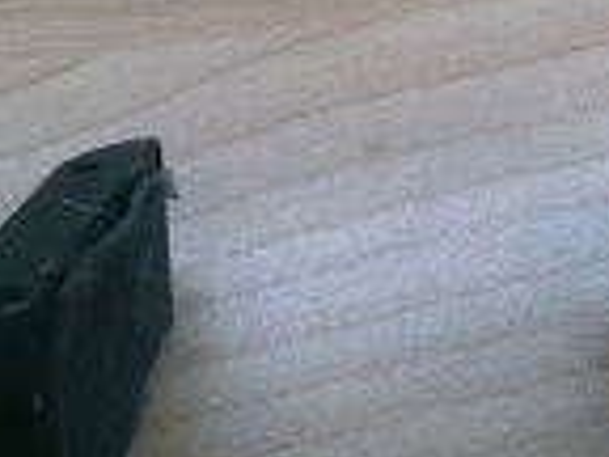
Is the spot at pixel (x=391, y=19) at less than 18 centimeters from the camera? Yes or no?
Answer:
Yes.
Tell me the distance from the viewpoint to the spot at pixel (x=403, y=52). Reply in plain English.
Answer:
Estimated at 12.8 centimeters.
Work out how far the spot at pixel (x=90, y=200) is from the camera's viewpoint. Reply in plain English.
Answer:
8.1 centimeters from the camera.
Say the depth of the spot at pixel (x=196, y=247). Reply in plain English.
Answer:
It's about 11.4 centimeters away.
